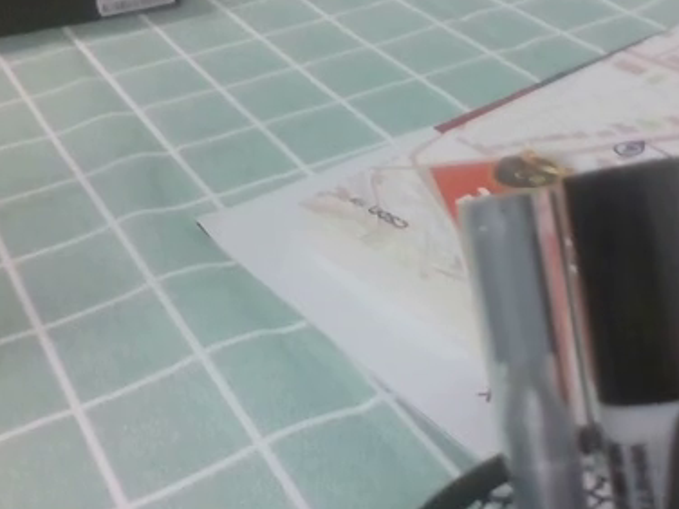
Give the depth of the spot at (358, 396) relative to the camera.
304 mm
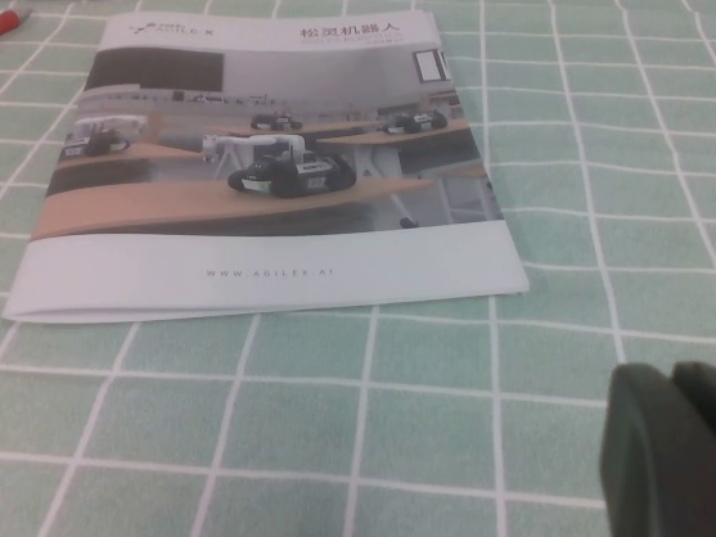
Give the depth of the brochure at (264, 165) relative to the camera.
395 mm
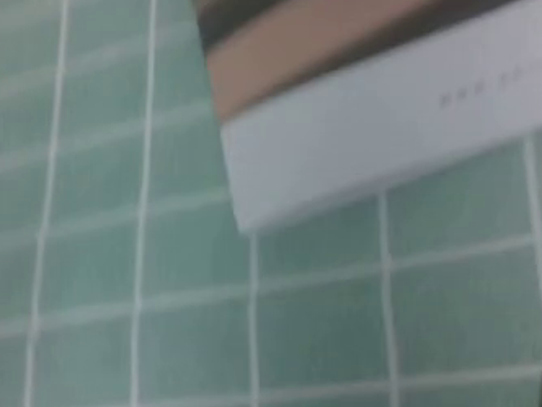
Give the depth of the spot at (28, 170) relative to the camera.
405 mm
